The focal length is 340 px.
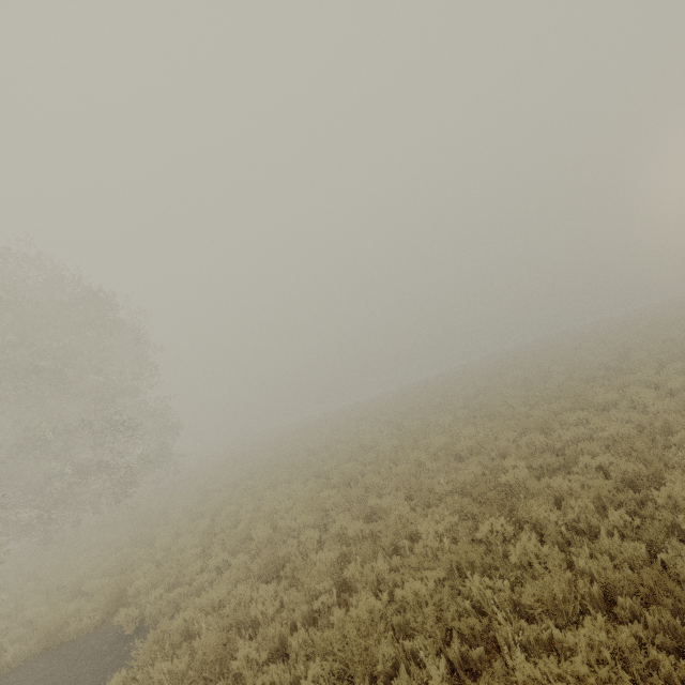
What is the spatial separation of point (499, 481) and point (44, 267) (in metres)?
25.6

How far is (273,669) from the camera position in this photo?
5.08 m

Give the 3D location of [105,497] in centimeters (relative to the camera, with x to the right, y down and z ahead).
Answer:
(-1287, 840, 1859)

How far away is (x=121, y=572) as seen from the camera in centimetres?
1122

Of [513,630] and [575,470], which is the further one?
[575,470]

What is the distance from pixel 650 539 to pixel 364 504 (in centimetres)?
595

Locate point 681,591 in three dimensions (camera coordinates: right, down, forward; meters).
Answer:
(3.89, 2.86, 3.93)

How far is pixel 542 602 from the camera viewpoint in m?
4.73

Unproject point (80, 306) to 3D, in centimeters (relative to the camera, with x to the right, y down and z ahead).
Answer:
(-1534, -210, 2008)

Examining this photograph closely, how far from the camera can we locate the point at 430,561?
6.50 meters

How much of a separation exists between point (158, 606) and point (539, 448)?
10.7m

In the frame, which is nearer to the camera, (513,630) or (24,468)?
(513,630)

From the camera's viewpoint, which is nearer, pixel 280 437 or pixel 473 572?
pixel 473 572

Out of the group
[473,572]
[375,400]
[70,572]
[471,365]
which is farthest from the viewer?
[471,365]

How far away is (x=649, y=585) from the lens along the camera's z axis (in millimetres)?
3949

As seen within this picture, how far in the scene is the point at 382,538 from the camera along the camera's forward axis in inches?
299

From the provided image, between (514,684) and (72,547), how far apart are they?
21886 mm

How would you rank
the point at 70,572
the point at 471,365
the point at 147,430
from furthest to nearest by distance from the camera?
the point at 471,365
the point at 147,430
the point at 70,572

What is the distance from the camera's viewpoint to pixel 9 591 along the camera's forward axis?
12461mm

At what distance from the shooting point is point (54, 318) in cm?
1917

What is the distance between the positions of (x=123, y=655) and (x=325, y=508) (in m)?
5.67
